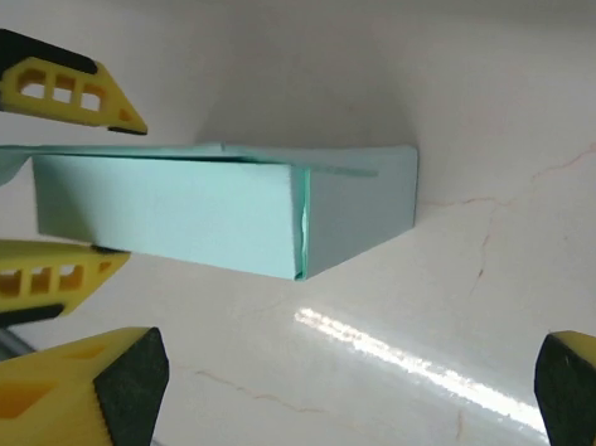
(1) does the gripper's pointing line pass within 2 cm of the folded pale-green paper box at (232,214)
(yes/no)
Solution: no
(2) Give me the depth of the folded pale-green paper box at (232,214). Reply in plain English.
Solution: The depth is 17.1 cm.
